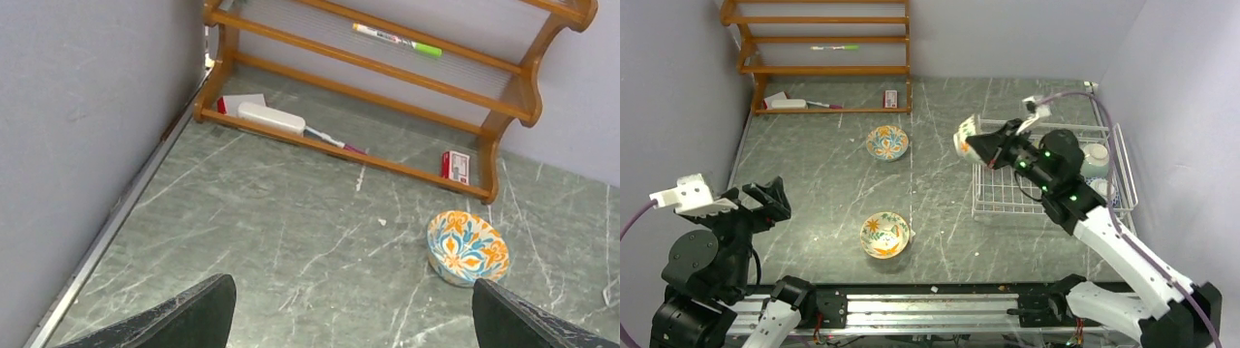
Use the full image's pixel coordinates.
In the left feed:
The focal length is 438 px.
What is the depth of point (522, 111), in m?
0.639
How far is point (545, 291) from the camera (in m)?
0.651
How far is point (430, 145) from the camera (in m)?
0.788
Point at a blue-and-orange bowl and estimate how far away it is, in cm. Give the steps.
Pixel: (467, 247)
Edges: (466, 211), (470, 287)
Span in the image = √((470 − 466)² + (287 − 211)²) = 76 px
Physical span ≈ 10.9 cm
Distance from the camera = focal length × physical span ÷ span in the image = 438 × 10.9 ÷ 76 = 62.8 cm
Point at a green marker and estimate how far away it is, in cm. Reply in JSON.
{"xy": [396, 41], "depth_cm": 67.4}
